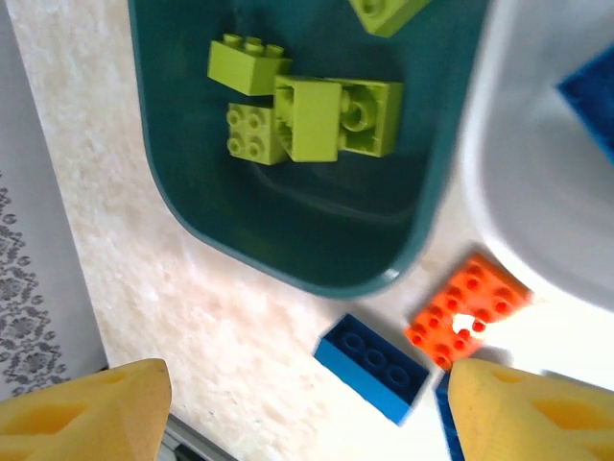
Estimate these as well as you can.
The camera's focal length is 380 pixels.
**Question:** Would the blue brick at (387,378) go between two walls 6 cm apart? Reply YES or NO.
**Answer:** YES

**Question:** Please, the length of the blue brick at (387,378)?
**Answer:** 6.1 cm

